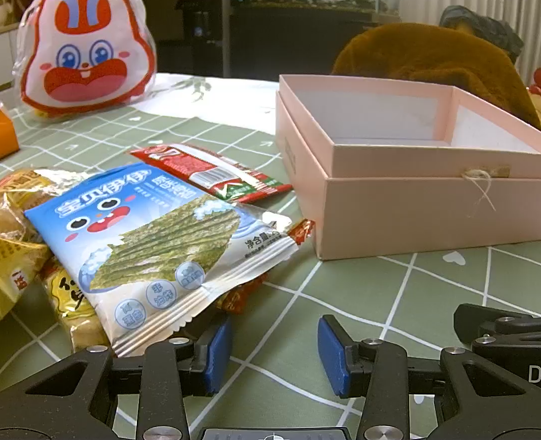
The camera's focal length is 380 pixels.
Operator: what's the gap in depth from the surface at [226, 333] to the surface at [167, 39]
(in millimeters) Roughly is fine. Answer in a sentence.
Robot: My estimate is 2262 millimetres.
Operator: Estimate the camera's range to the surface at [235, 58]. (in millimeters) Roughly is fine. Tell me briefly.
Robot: Roughly 2275 millimetres from the viewpoint.
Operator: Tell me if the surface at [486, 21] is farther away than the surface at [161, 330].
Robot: Yep.
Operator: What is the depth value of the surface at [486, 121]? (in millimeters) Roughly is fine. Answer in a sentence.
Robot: It's about 312 millimetres away.
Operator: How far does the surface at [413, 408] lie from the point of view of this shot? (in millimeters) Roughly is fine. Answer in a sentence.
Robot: I'd say 131 millimetres.
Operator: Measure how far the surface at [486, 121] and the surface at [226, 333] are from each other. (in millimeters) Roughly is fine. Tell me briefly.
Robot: Just about 319 millimetres.
